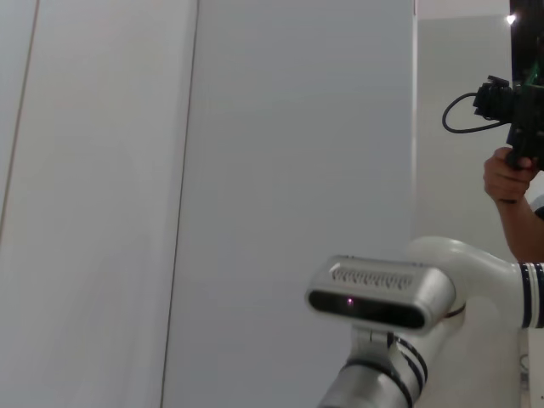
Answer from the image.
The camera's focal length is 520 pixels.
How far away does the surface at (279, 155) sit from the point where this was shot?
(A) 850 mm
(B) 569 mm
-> (A)
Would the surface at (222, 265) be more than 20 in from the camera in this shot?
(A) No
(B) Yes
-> (B)
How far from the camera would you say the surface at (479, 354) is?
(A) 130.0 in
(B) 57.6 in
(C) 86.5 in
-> (B)
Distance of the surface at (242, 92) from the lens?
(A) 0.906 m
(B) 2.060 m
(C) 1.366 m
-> (A)
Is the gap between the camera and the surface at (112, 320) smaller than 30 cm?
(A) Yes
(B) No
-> (B)
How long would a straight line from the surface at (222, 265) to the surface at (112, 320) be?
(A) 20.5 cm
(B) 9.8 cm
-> (A)
